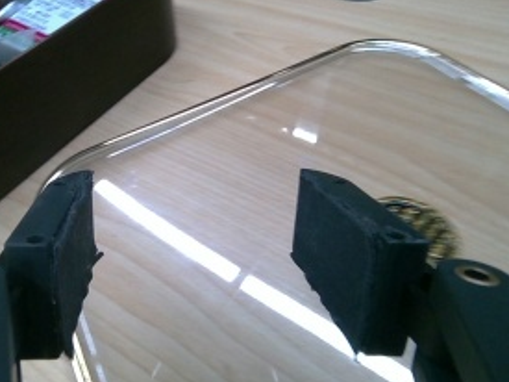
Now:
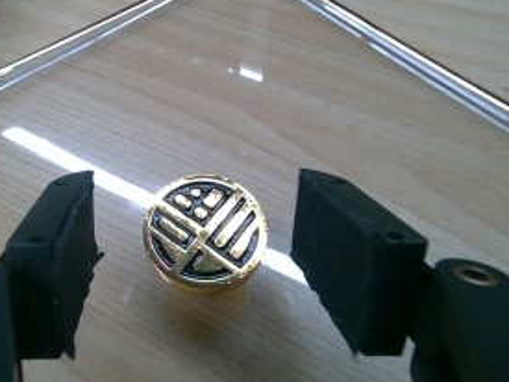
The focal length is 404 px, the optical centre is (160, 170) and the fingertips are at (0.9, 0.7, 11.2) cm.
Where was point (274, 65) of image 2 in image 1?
[424, 121]
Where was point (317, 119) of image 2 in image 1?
[469, 167]
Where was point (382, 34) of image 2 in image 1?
out of view
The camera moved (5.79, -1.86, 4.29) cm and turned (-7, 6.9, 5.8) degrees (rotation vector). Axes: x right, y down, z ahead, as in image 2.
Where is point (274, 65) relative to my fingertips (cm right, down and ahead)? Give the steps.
Same point in image 1: (424, 121)
Lens distortion: small
Corrected for the turn = (424, 121) rotated by (7, -6.9, -5.8) degrees = (357, 52)
Parallax in x = 357 - 274 = 83 px
Pixels from centre = 357 - 160 = 197 px
Depth = (focal length · move right - pixels from centre · move ahead) / parallax = (404 · 5.79 - 197 · 4.29) / 83 = (2339.16 - 845.13) / 83 = 1494.03 / 83 = 18.0 cm
Right of the camera = (x - centre x) · depth / focal length = (274 - 160) · 18.0 / 404 = 5.1 cm
Down from the camera = (y - centre y) · depth / focal length = (65 - 170) · 18.0 / 404 = -4.7 cm
Offset = (right, down, depth) - fingertips = (5.1, -4.7, 18.0) - (0.9, 0.7, 11.2) = (4.2, -5.4, 6.8) cm
If I closed now, would that point be between the fingertips? no
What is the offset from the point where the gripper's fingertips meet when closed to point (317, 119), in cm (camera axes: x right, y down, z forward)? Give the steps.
Same point in image 1: (469, 167)
Lens distortion: small
Corrected for the turn = (469, 167) rotated by (7, -6.9, -5.8) degrees = (397, 93)
Parallax in x = 397 - 317 = 80 px
Pixels from centre = 397 - 160 = 237 px
Depth = (focal length · move right - pixels from centre · move ahead) / parallax = (404 · 5.79 - 237 · 4.29) / 80 = (2339.16 - 1016.73) / 80 = 1322.43 / 80 = 16.5 cm
Right of the camera = (x - centre x) · depth / focal length = (317 - 160) · 16.5 / 404 = 6.4 cm
Down from the camera = (y - centre y) · depth / focal length = (119 - 170) · 16.5 / 404 = -2.1 cm
Offset = (right, down, depth) - fingertips = (6.4, -2.1, 16.5) - (0.9, 0.7, 11.2) = (5.5, -2.8, 5.3) cm
If I closed now, would that point be between the fingertips? no
